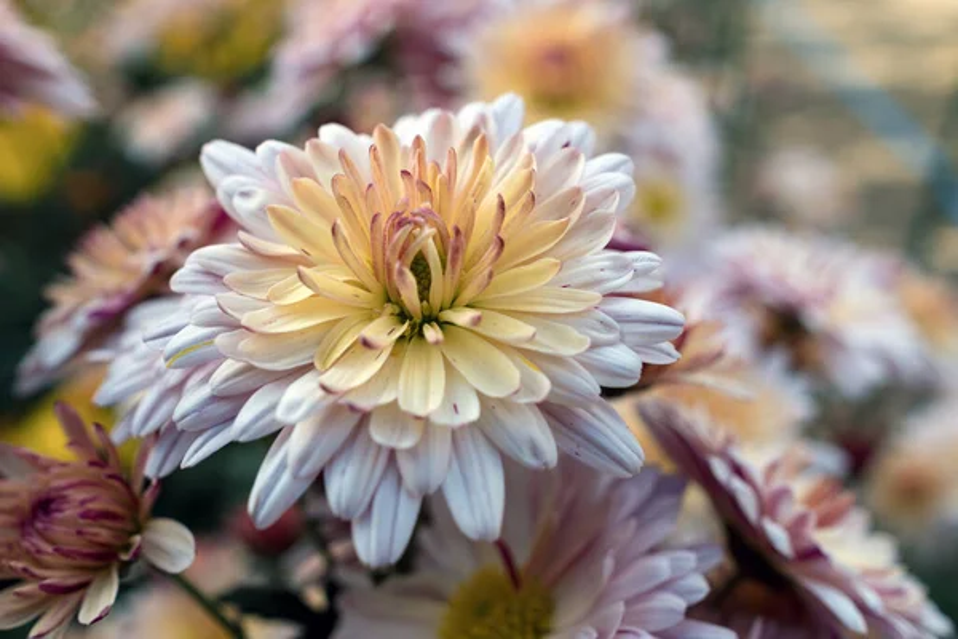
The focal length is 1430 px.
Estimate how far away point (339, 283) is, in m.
0.19
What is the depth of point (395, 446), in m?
0.17
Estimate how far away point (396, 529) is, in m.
0.17
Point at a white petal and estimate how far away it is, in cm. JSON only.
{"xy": [475, 486], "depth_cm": 17.4}
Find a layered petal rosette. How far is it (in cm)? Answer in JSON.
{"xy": [420, 312], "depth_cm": 18.9}
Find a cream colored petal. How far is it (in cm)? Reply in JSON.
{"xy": [521, 278], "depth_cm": 18.6}
